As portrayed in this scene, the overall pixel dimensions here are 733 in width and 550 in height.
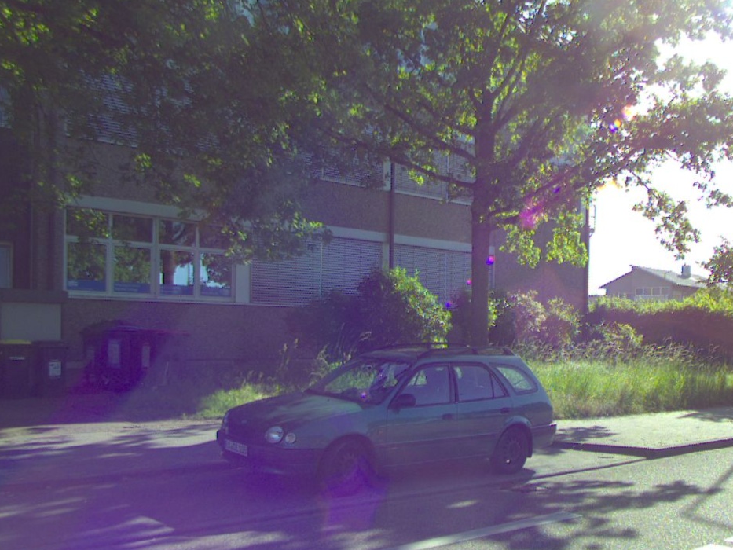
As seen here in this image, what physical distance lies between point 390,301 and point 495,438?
9.33 m

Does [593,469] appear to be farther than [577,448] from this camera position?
No

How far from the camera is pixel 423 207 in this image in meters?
26.5

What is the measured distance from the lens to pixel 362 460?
7822mm

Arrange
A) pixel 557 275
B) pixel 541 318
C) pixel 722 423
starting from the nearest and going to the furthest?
1. pixel 722 423
2. pixel 541 318
3. pixel 557 275

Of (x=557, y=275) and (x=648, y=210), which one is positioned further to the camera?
(x=557, y=275)

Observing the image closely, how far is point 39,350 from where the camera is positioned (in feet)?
49.1

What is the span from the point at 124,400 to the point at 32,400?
1.72 m

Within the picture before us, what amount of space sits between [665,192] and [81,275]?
15.9 meters

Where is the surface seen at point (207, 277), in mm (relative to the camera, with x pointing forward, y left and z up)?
(23893, 4775, -105)

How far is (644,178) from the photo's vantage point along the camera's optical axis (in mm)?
18450

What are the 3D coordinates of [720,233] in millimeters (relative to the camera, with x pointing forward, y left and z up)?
(24966, -11458, 1272)

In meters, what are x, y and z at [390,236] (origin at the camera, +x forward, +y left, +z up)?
(25.52, -0.82, 1.18)

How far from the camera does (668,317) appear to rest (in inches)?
1119

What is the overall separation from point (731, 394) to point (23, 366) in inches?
607

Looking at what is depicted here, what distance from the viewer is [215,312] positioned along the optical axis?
21.6 metres

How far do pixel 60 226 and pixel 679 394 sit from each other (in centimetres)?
1493

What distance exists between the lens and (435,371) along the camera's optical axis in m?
9.03

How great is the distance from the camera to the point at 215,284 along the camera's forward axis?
21.8 m

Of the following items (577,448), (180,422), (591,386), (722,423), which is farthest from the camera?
(591,386)

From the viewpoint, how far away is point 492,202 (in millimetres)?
16655

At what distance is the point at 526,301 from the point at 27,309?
49.8ft

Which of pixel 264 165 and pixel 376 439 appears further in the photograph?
pixel 264 165
